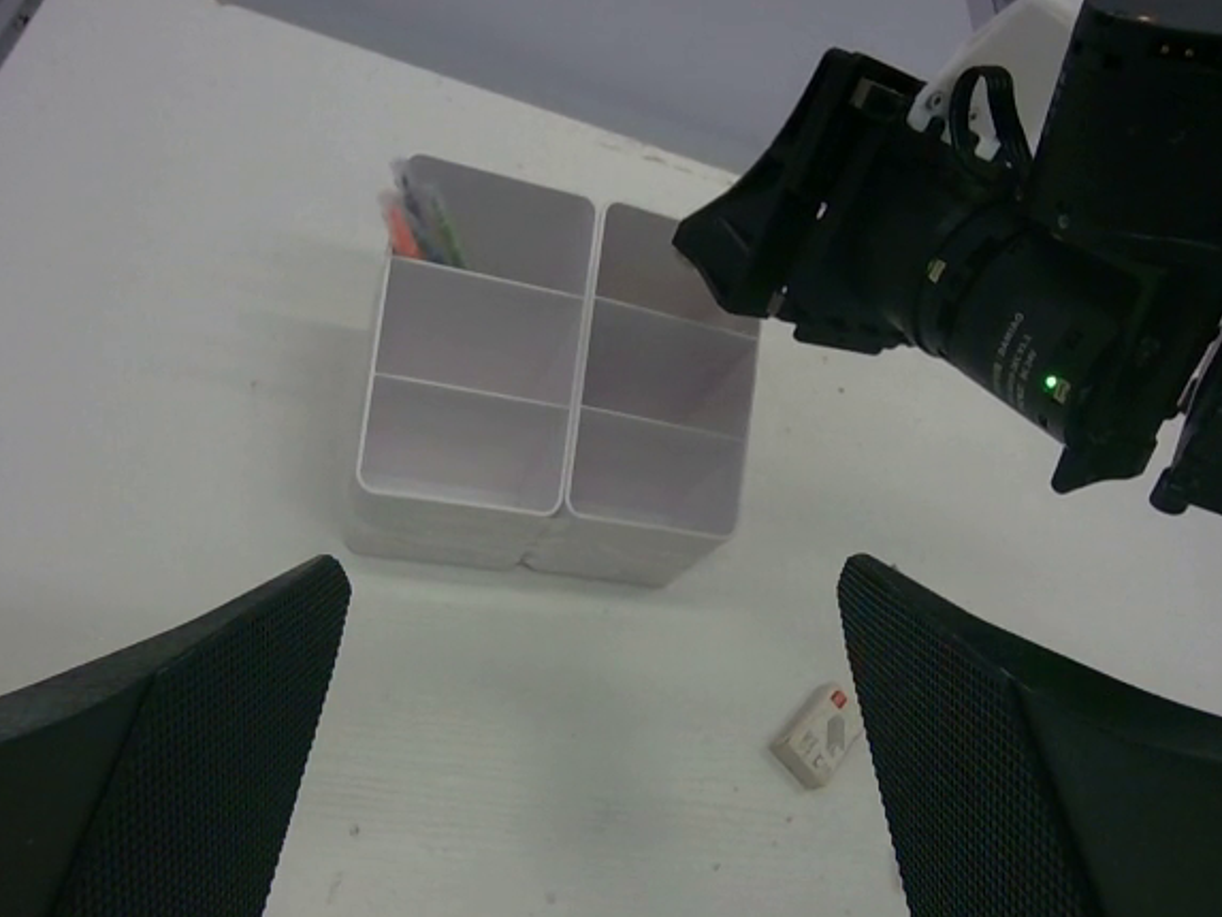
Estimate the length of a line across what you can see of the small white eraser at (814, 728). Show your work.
True span ≈ 3.3 cm
Endpoints: (795, 712), (844, 753)
Span in the image = sqrt((844 - 795)^2 + (753 - 712)^2) = 64 px
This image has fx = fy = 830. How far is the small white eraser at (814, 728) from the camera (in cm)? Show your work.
Distance from the camera = focal length * true span / span in the image = 830 * 3.3 / 64 = 42.8 cm
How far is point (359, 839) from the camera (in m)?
0.36
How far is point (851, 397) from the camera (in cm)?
61.8
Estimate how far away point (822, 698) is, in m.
0.46
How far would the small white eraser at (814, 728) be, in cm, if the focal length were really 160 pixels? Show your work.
Distance from the camera = focal length * true span / span in the image = 160 * 3.3 / 64 = 8.2 cm
